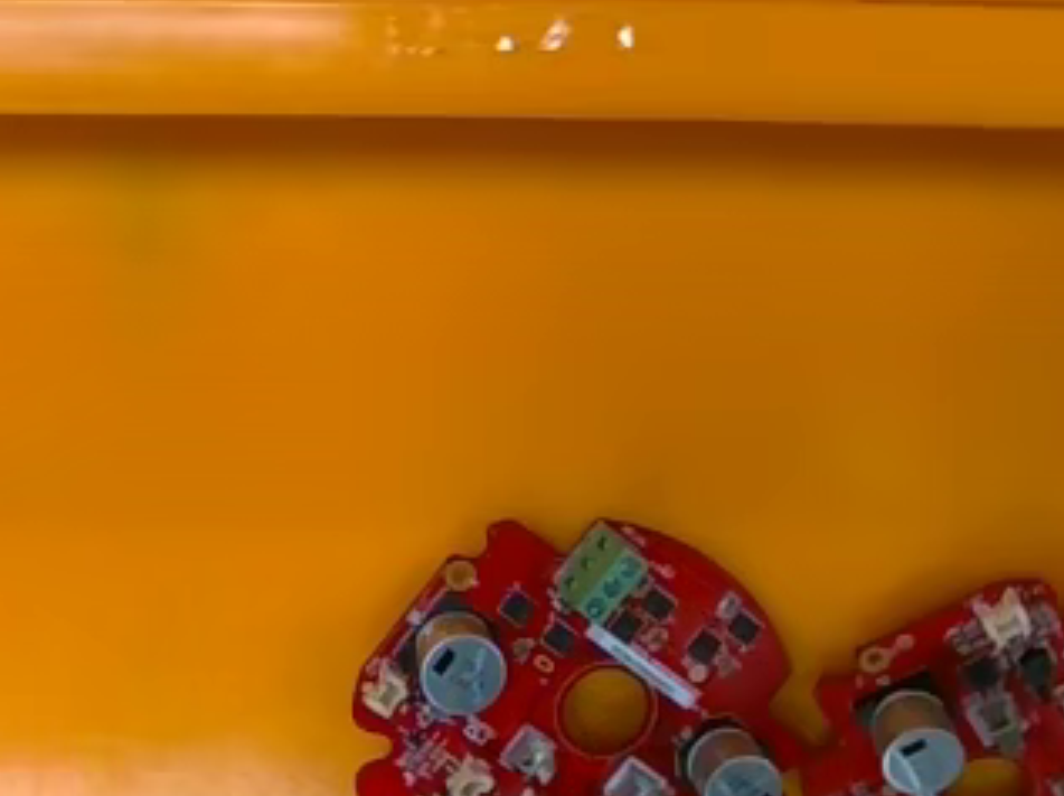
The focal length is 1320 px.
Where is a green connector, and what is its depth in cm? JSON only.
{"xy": [602, 569], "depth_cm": 25.8}
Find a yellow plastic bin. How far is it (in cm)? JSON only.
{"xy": [860, 62], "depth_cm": 17.1}
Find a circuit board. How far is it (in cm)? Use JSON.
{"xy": [481, 784], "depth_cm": 26.9}
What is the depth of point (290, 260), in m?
0.242
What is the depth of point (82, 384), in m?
0.250
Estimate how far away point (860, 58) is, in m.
0.171
